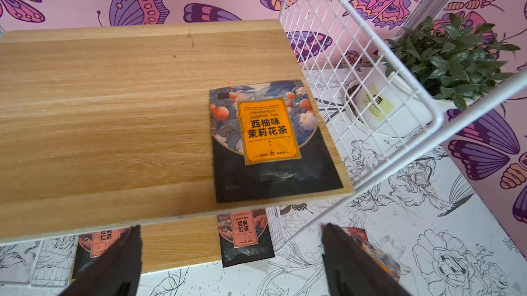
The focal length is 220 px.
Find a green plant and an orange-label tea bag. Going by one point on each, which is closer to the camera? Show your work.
Green plant: at (451, 61), depth: about 32.3 cm
Orange-label tea bag: at (271, 133), depth: about 15.7 cm
Depths: 15.7 < 32.3
Closer: orange-label tea bag
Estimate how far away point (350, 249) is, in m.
0.078
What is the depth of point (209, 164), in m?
0.145
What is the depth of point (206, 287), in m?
0.312
